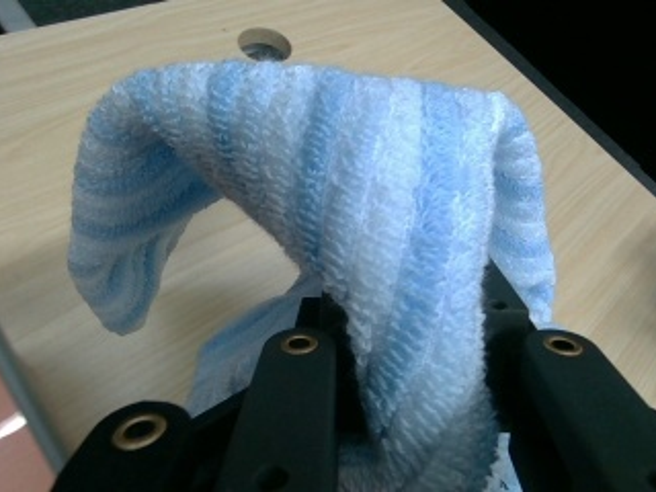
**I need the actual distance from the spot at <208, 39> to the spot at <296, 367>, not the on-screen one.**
41.8 cm

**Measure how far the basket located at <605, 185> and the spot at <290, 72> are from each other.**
I can't see the basket here.

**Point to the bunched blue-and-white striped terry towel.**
<382, 216>

